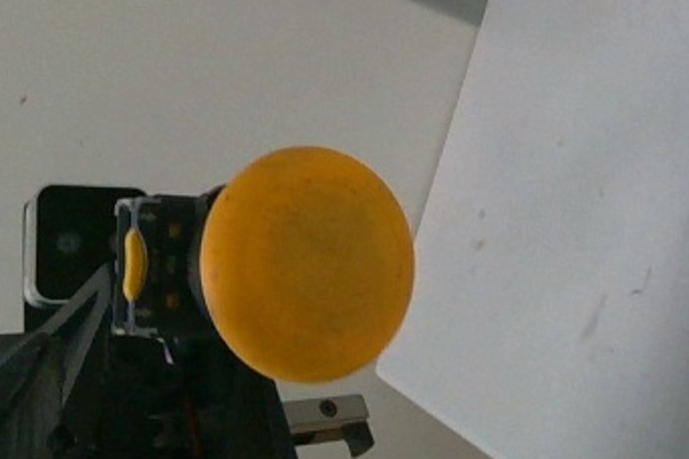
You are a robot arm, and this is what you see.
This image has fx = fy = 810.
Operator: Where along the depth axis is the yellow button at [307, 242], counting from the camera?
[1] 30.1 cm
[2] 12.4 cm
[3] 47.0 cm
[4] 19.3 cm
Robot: 2
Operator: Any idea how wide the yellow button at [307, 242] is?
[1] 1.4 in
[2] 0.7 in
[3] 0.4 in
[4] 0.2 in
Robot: 1
